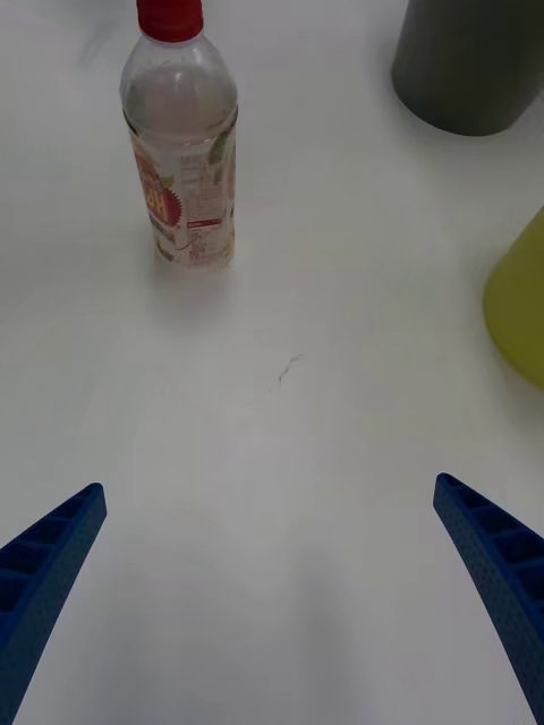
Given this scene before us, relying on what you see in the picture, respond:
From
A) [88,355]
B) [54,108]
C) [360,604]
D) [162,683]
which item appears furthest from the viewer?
[54,108]

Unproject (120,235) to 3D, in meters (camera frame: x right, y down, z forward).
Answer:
(-0.127, -0.114, 0.385)

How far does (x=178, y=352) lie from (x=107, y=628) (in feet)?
0.637

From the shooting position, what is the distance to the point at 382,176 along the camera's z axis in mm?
440

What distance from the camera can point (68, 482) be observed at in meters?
0.306

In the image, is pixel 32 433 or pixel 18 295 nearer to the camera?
pixel 32 433

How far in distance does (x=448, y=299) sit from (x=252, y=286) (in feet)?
0.575

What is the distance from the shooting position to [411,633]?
299mm

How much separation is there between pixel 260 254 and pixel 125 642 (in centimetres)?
30.9

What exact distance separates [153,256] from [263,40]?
309 millimetres

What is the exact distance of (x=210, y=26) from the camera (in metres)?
0.494

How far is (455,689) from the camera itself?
290mm

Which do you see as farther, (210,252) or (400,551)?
(210,252)

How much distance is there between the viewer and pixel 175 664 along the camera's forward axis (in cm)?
27.8

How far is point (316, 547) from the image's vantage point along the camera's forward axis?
12.34 inches

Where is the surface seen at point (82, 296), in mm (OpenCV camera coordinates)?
(-149, -56, 358)

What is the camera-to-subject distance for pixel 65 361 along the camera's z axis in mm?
336

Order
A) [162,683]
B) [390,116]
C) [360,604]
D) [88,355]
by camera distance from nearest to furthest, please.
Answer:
[162,683] → [360,604] → [88,355] → [390,116]

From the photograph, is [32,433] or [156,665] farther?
[32,433]

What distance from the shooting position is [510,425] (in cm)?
35.9

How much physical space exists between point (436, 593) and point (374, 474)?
91mm

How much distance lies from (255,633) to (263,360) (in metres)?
0.193

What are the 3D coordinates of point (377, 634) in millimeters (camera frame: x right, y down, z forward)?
(75, 182, 297)
